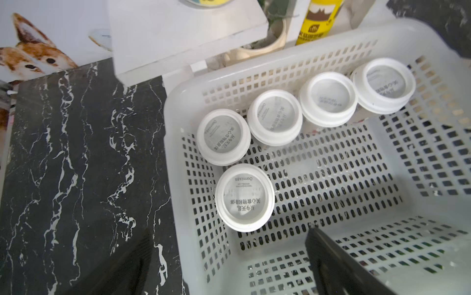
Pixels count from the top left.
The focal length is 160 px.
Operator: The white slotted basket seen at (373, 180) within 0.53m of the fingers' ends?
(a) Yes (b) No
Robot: (a)
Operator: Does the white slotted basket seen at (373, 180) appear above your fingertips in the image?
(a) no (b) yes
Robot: (b)
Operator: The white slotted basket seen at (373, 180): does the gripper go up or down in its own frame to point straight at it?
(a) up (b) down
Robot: (b)
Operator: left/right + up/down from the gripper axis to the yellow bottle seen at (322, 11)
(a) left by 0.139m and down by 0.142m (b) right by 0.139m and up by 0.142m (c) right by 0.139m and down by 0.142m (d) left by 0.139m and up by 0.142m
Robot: (b)
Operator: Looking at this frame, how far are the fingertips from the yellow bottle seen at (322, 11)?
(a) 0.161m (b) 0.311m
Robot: (b)
